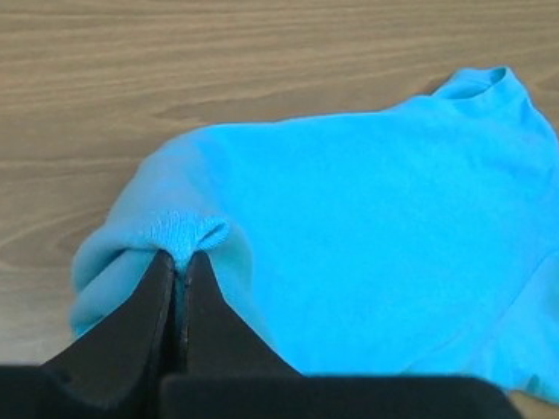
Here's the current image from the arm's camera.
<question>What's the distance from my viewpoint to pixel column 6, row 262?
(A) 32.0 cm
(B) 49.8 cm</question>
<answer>(A) 32.0 cm</answer>
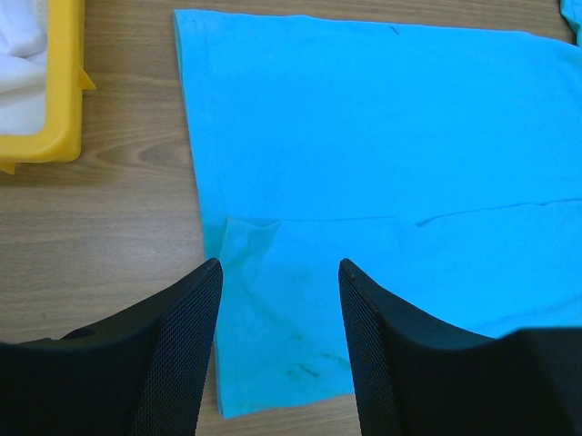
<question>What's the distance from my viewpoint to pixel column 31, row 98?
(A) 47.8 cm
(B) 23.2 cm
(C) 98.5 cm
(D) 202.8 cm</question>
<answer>(B) 23.2 cm</answer>
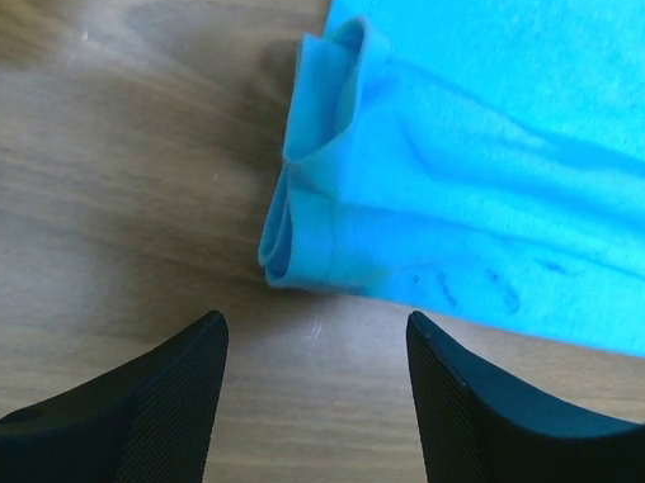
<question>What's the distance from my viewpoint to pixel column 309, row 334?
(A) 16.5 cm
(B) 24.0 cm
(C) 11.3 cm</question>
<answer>(A) 16.5 cm</answer>
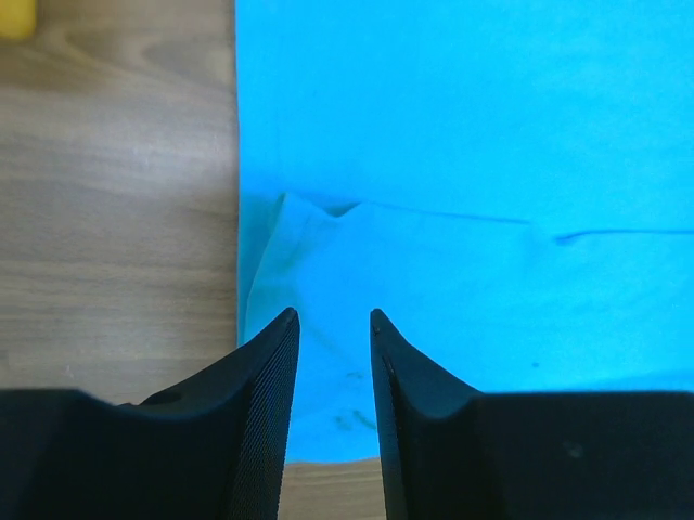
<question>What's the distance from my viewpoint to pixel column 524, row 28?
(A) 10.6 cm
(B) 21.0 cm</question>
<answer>(B) 21.0 cm</answer>
